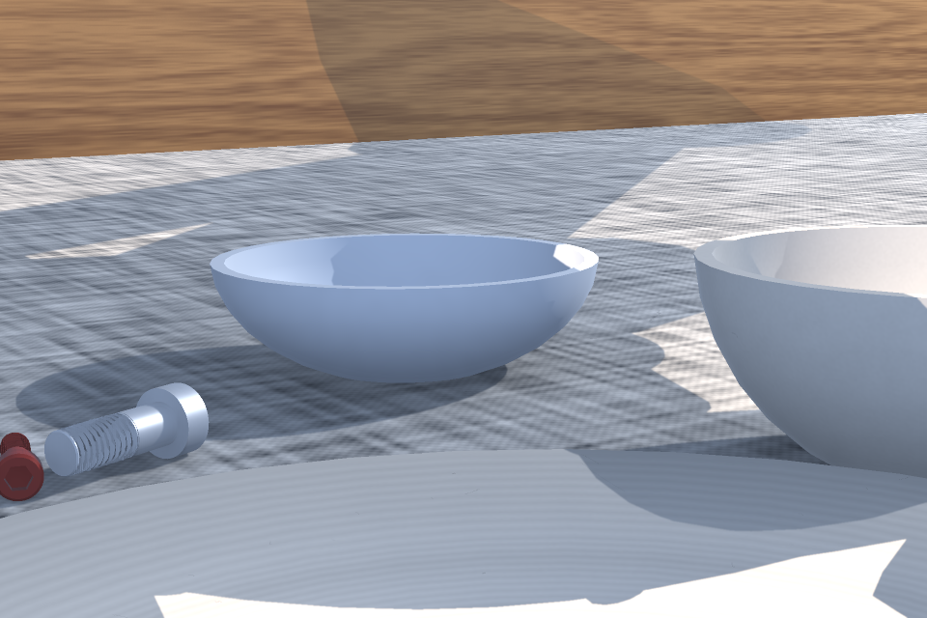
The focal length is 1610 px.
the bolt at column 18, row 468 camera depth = 0.254 m.
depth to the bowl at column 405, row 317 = 0.311 m.
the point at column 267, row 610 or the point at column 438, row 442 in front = The point at column 267, row 610.
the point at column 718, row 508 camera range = 0.207 m.
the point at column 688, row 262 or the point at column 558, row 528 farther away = The point at column 688, row 262.
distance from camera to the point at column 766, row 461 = 0.219 m.
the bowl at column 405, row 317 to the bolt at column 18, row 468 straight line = 0.085 m.
